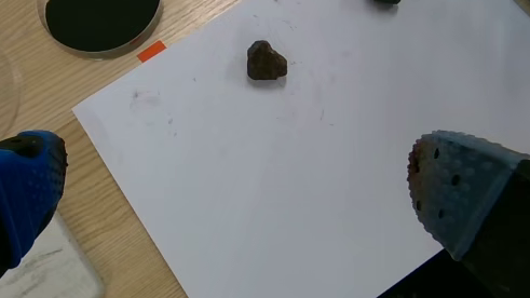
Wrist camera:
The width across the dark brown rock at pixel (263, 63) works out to 0.024 m.
